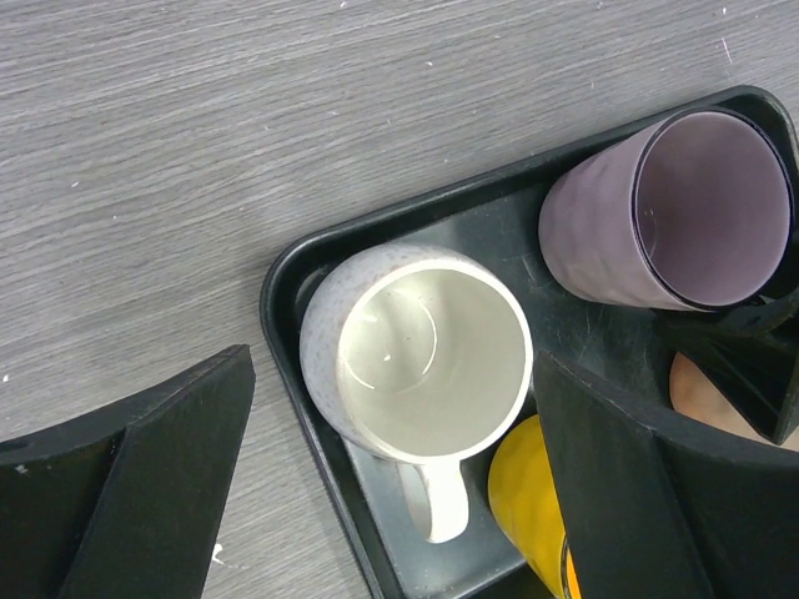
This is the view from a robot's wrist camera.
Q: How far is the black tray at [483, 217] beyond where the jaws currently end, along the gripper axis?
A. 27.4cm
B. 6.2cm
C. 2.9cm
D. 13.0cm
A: D. 13.0cm
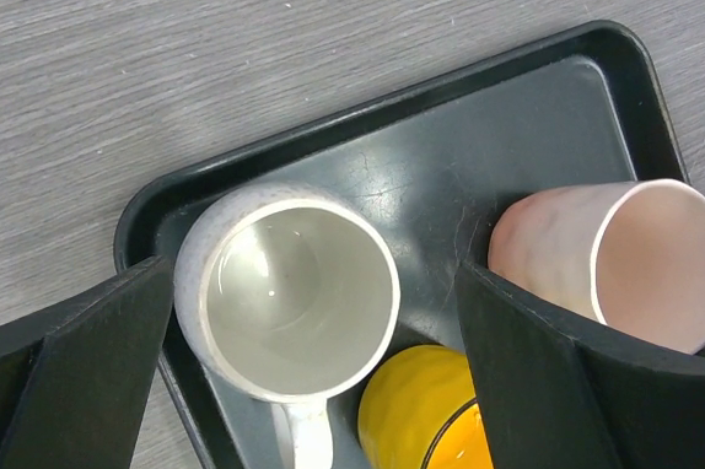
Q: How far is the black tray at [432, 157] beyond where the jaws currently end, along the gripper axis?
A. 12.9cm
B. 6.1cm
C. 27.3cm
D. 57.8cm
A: A. 12.9cm
